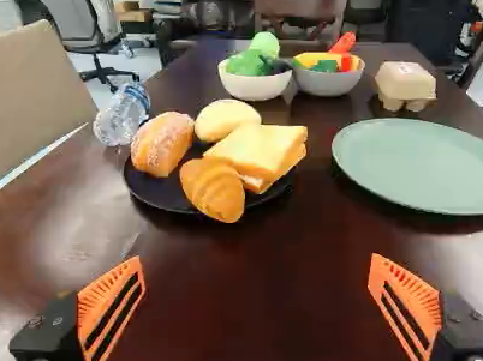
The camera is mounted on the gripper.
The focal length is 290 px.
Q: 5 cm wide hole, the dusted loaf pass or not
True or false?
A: false
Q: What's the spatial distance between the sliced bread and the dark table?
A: 19.6 cm
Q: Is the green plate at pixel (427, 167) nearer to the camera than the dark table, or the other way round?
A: the dark table
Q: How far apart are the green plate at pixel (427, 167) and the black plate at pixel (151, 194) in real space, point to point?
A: 38.7 cm
